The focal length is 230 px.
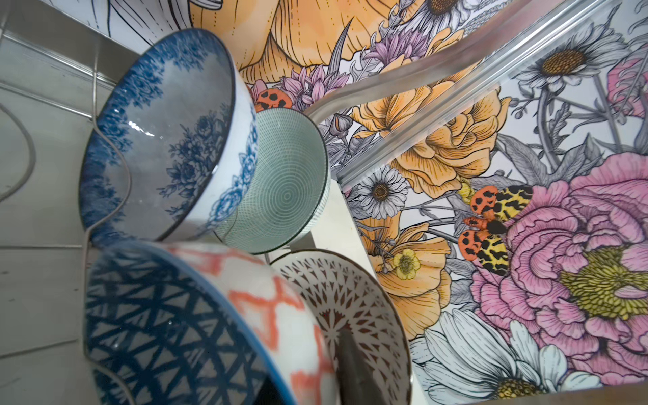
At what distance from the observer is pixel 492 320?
413 millimetres

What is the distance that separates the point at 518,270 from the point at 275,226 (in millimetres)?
455

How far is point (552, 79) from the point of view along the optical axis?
39.0 cm

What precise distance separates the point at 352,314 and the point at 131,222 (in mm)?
152

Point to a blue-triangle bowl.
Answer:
[168,333]

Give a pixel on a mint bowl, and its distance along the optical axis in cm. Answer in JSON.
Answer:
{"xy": [287, 182], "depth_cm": 17.8}

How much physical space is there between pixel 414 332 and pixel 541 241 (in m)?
0.28

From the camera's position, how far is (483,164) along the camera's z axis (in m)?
0.44

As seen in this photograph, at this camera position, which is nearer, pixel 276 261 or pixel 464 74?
pixel 276 261

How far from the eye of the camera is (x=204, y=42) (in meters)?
0.13

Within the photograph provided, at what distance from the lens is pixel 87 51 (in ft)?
0.49

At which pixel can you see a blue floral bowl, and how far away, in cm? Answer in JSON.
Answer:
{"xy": [164, 140], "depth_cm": 16.4}

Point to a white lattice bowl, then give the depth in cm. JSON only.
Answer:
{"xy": [353, 308], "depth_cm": 15.7}

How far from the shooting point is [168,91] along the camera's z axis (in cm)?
15.3

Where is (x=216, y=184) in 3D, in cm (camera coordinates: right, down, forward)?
(-4.4, -1.2, 10.0)

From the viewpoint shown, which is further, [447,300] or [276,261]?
[447,300]

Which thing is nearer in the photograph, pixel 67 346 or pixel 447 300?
pixel 67 346

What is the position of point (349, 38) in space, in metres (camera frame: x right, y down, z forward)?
(0.040, -0.211, 0.290)

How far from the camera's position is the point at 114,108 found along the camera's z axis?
0.478 ft

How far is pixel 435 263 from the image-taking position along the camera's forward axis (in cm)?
47.3

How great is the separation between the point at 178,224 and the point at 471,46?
0.21 meters
